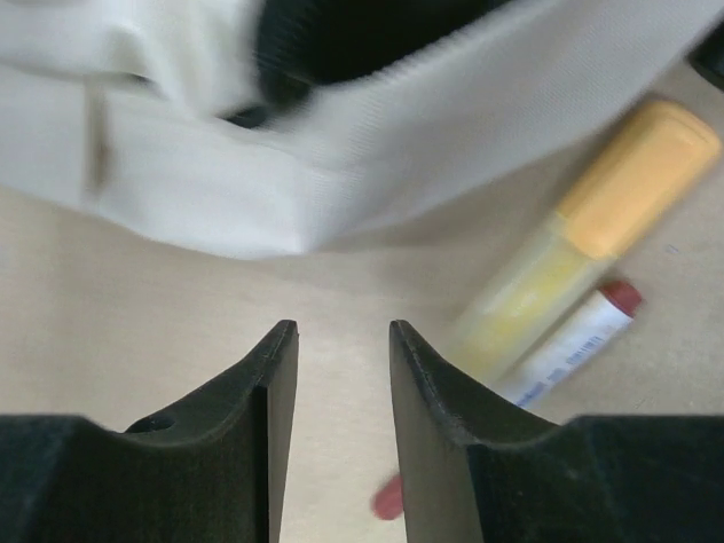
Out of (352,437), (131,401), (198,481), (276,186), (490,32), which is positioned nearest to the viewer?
(198,481)

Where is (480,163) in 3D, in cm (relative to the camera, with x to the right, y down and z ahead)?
(2.9, -2.6, 12.2)

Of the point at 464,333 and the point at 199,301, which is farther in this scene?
the point at 199,301

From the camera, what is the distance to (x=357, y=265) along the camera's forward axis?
183 mm

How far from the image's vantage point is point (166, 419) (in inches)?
2.97

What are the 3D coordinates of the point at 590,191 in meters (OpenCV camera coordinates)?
(0.067, -0.023, 0.147)

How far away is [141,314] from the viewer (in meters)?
0.223

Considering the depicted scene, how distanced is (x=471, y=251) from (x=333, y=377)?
0.241ft

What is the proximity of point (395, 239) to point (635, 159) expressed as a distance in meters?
0.077

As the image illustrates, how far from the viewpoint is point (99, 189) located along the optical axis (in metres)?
0.180

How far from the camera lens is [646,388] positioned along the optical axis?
0.522 ft

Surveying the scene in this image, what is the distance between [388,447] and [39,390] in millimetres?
192

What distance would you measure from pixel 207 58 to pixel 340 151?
0.054m

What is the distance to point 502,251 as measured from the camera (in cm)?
16.3

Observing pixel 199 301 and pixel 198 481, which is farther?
pixel 199 301

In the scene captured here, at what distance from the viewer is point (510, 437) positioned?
0.069 m

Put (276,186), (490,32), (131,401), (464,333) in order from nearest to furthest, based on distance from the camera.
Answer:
(490,32) → (276,186) → (464,333) → (131,401)

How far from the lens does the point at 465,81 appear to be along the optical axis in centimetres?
10.0

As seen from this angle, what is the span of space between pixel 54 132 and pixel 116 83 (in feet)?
0.128

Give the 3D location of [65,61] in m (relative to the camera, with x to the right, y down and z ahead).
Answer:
(-0.097, -0.069, 0.160)

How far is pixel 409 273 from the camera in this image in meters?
0.177

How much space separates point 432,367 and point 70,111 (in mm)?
157

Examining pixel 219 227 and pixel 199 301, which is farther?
pixel 199 301
